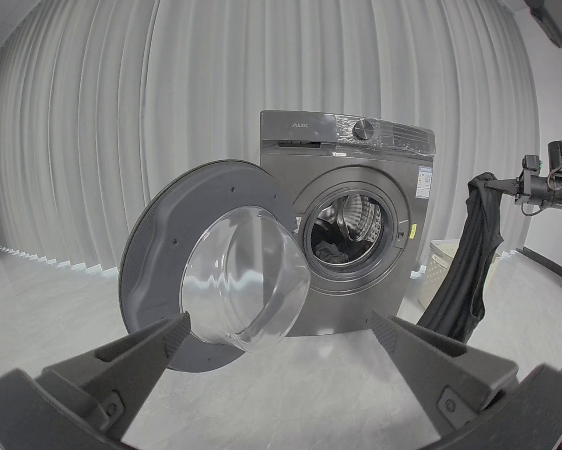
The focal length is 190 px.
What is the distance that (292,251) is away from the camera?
428 mm

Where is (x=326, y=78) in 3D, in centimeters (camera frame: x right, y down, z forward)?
(25.8, -81.9, 88.5)

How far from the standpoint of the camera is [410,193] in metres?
0.581

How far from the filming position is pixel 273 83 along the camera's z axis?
0.840m

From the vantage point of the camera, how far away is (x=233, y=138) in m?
0.906

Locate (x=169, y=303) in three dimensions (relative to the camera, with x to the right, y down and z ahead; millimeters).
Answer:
(-168, 120, 252)

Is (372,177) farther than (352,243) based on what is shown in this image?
No

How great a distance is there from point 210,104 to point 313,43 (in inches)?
25.97

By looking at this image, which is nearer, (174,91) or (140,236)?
(140,236)

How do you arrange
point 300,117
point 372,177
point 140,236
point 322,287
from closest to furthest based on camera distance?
1. point 140,236
2. point 300,117
3. point 372,177
4. point 322,287

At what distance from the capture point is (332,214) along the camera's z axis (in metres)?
0.898

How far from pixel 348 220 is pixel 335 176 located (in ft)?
1.297

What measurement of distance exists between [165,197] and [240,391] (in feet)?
2.211

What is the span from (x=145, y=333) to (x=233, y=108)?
1.027 m

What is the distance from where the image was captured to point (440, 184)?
3.295ft

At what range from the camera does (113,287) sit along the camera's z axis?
0.941m

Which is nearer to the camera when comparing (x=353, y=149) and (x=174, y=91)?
(x=353, y=149)

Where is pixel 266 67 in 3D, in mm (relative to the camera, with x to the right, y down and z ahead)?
(-68, -801, 789)

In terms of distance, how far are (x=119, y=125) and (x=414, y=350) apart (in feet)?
4.395

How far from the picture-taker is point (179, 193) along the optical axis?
24.7 centimetres

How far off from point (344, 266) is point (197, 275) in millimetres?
599

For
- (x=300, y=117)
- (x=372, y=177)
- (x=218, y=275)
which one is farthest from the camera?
(x=372, y=177)

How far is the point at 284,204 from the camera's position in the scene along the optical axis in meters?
0.472
